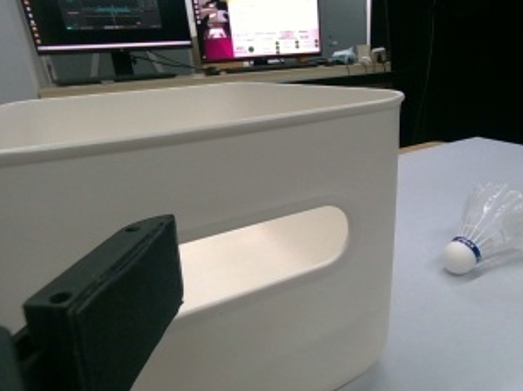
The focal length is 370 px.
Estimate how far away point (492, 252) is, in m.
0.292
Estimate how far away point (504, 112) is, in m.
1.253
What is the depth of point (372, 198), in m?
0.159
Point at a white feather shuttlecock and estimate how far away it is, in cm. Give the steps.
Pixel: (499, 223)
Edges: (461, 220), (519, 246)
Size in pixels = sqrt((519 - 461)^2 + (246 - 220)^2) = 64 px
Actual size ≈ 5.2 cm
Depth = focal length * actual size / size in pixels = 370 * 5.2 / 64 = 30.1 cm
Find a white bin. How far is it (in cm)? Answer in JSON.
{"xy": [237, 155], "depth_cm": 11.9}
